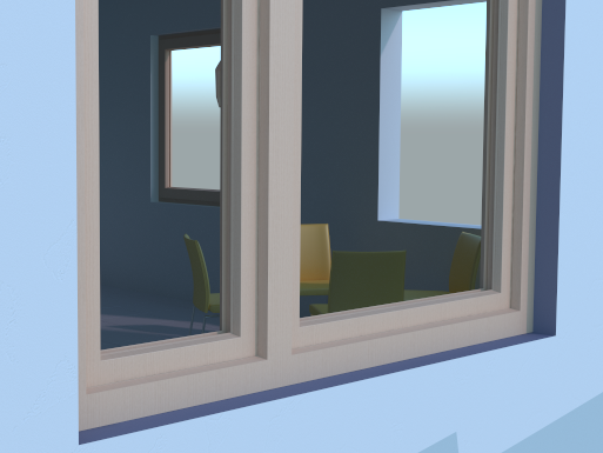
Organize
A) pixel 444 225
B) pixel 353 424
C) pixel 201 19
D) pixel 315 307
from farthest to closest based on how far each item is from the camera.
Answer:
pixel 201 19 > pixel 444 225 > pixel 315 307 > pixel 353 424

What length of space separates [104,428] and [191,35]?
6.07m

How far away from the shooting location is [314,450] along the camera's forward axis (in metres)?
2.13

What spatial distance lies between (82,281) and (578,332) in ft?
5.11

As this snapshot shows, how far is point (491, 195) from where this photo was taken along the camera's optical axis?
2.75m

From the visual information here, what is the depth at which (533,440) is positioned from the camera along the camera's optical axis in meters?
2.72

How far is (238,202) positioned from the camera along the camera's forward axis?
6.78ft

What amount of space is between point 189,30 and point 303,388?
5.69 meters

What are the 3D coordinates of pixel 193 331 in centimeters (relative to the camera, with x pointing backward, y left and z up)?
(-651, 68, -66)

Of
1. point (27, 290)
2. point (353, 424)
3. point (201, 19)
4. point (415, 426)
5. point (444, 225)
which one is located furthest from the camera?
point (201, 19)

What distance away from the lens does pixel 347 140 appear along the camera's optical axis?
651 cm

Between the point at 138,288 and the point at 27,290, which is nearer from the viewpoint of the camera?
the point at 27,290

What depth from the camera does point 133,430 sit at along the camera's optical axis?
1.81 metres

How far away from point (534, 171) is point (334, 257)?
2.12 m

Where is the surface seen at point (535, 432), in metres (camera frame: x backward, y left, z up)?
(-2.73, -0.59, -0.52)

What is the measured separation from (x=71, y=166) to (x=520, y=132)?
142 cm

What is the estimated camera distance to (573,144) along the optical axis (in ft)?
9.07

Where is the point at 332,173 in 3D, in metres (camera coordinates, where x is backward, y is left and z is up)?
(-6.62, -0.19, 0.33)

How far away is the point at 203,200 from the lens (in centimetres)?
757

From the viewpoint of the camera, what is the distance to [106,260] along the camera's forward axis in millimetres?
8370

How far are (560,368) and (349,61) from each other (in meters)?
3.94

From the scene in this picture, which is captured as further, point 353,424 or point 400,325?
point 400,325

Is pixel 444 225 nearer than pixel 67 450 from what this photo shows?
No
